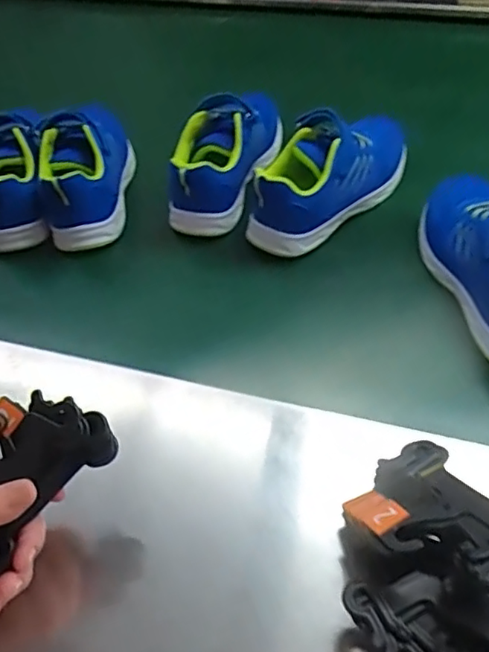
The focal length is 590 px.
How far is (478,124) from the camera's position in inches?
39.36

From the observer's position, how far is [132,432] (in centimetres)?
149.8

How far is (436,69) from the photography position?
987mm

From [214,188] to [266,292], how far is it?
11.9 cm

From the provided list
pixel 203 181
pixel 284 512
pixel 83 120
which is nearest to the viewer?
pixel 203 181

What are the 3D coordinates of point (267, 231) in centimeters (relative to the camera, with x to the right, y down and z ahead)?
(2.3, -9.3, 57.6)

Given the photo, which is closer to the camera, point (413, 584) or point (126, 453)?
point (413, 584)

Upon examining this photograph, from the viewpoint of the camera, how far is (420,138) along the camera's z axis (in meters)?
1.046

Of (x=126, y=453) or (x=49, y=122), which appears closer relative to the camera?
(x=49, y=122)

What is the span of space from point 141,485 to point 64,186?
1.067m

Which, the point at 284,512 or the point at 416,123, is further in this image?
the point at 284,512

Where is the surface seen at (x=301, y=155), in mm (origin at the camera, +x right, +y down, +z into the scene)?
(58, -176, 604)

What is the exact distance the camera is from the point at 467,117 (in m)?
1.002

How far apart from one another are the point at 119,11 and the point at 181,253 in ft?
2.193

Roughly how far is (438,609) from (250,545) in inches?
48.92

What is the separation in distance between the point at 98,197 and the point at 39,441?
32.7 cm

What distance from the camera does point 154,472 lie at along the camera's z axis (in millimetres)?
1492

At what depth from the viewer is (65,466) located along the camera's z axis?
1.168ft

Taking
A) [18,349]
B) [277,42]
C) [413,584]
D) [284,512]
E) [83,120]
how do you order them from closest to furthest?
[413,584]
[18,349]
[83,120]
[277,42]
[284,512]

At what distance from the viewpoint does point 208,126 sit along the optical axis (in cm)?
63.9

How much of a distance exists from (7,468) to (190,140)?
1.328ft

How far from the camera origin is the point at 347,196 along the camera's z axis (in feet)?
1.949

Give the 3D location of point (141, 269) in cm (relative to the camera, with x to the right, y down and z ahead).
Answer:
(-11.3, -6.3, 65.2)
